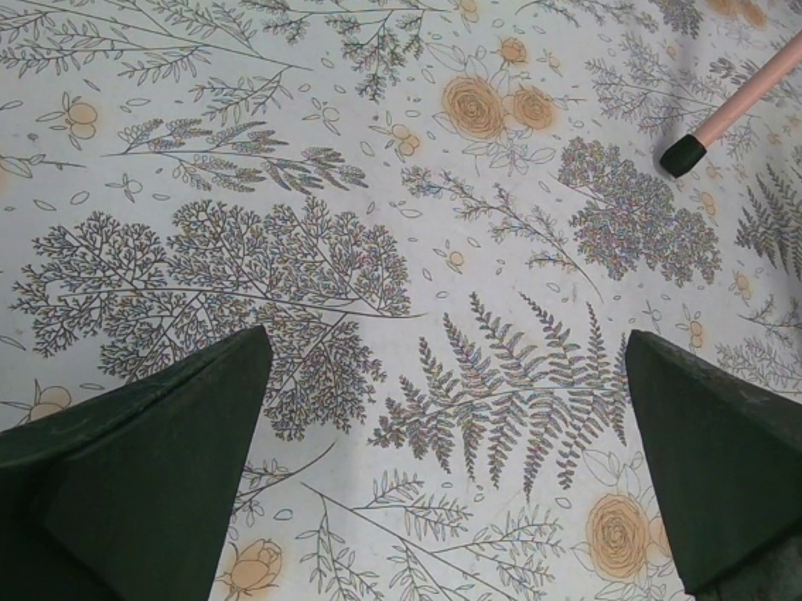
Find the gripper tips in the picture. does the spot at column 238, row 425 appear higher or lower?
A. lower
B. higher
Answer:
A
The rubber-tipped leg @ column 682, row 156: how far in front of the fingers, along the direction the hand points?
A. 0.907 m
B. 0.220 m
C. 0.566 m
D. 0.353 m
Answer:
B
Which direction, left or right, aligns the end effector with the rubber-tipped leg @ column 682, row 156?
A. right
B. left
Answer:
A
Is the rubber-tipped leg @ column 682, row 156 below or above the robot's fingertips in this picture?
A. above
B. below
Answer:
A
